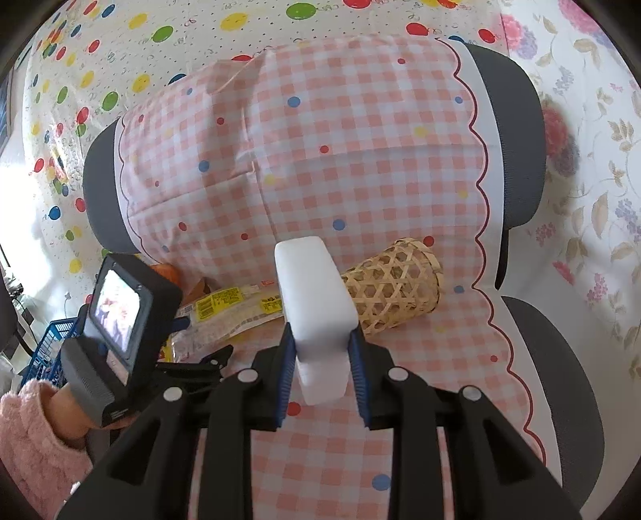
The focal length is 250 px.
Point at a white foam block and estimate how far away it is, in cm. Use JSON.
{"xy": [319, 309], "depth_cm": 10.3}
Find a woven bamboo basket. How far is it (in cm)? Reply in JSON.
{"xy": [397, 286], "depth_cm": 22.6}
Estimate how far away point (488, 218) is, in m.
0.25
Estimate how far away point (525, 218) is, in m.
0.24
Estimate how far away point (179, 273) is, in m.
0.38
